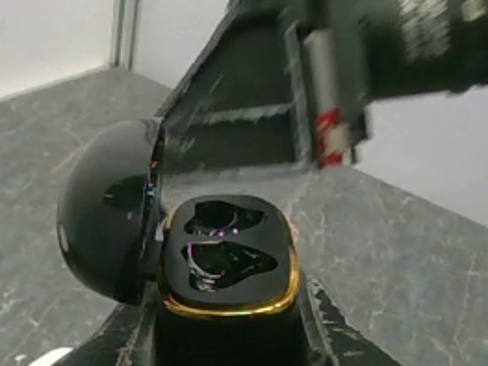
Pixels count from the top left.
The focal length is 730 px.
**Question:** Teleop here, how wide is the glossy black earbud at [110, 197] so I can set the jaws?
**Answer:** 1.8 cm

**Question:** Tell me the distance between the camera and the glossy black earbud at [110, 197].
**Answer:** 12.6 cm

